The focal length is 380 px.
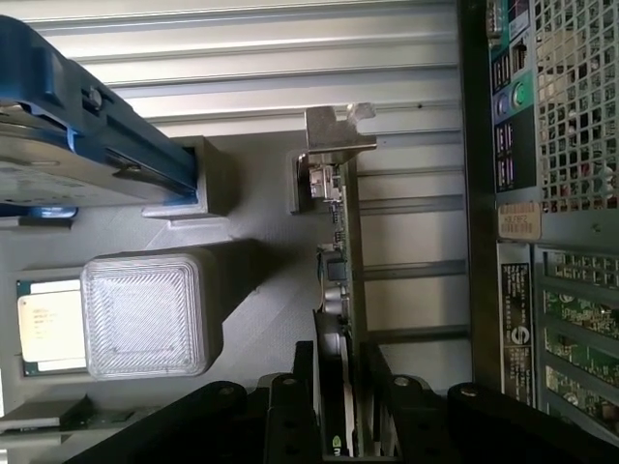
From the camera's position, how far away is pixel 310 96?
0.230 meters

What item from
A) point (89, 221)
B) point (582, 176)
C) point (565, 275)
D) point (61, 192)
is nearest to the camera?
point (582, 176)

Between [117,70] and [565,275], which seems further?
[117,70]

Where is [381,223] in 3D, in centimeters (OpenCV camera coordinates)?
(4.4, -0.8, 23.0)

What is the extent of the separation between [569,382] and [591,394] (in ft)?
0.048

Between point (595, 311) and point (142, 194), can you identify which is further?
point (595, 311)

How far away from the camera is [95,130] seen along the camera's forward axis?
9.8 centimetres

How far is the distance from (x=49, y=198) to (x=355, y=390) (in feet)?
0.539

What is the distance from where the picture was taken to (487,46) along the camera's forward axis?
20.6cm

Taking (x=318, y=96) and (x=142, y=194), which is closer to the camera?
(x=142, y=194)

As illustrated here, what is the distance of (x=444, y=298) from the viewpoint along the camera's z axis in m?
0.229

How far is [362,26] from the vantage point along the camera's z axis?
8.98 inches

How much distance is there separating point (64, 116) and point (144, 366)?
0.059m

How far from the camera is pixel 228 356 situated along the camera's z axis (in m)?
0.222

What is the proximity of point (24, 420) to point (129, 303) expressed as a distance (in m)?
0.181

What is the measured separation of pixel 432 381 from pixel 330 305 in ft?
0.384

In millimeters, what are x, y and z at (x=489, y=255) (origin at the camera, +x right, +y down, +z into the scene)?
(101, 11, 211)

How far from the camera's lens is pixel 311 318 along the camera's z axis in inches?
8.77

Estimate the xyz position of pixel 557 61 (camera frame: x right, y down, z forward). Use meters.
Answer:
(0.102, -0.072, 0.155)

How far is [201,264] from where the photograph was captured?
0.088 meters

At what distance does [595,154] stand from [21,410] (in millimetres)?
301

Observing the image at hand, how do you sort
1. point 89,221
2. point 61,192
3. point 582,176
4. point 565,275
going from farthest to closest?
point 89,221 > point 565,275 > point 61,192 > point 582,176

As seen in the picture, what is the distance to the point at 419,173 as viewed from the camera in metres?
0.229
